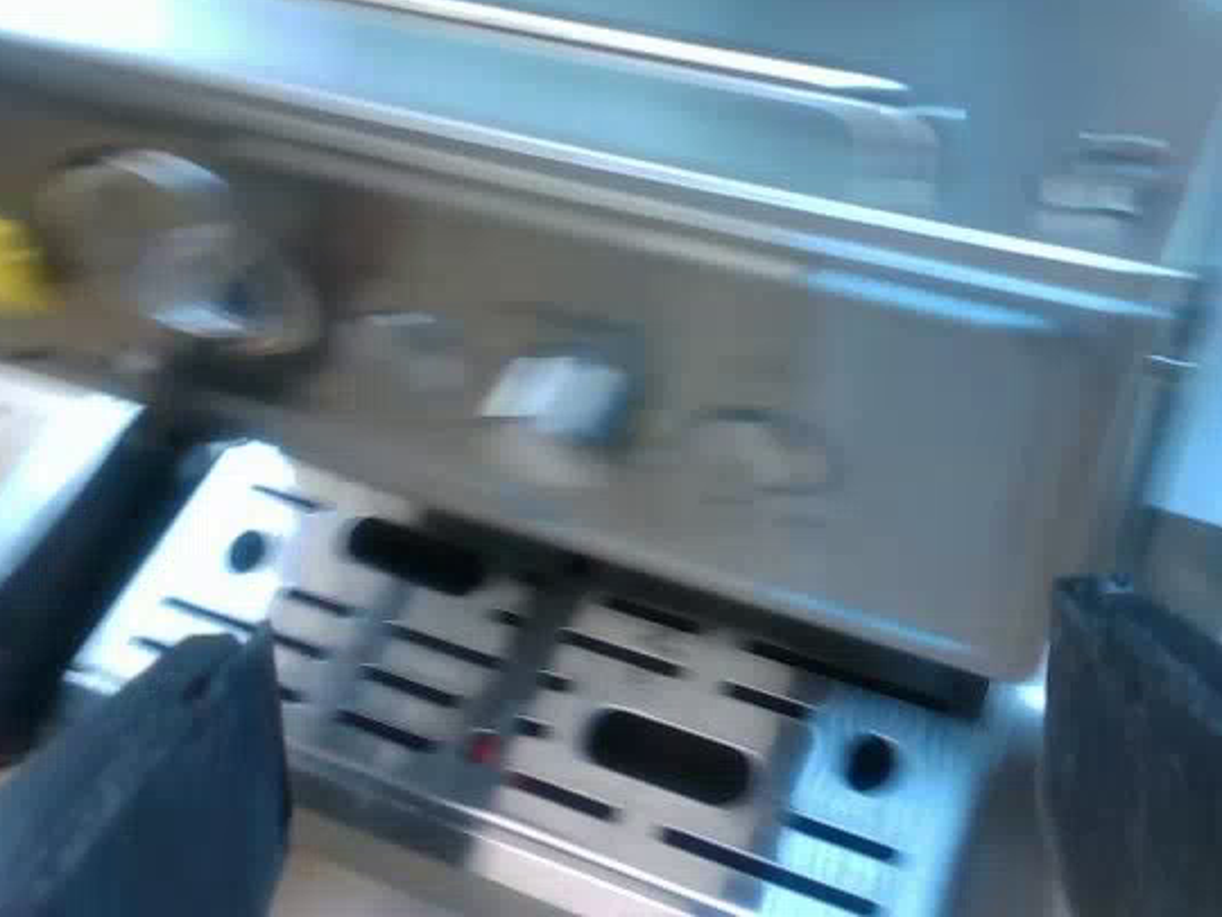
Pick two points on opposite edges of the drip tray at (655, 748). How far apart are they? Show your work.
Real size ~ 28.4 cm
Edge pixels: (132, 586), (962, 857)
Size in pixels = sqrt((962 - 132)**2 + (857 - 586)**2) = 873 px
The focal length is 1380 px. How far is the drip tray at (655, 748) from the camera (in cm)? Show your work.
Distance from the camera = focal length * real size / size in pixels = 1380 * 28.4 / 873 = 44.9 cm
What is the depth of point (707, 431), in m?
0.217
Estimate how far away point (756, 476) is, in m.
0.220
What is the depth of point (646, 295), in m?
0.201
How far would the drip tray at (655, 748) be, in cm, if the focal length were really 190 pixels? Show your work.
Distance from the camera = focal length * real size / size in pixels = 190 * 28.4 / 873 = 6.2 cm
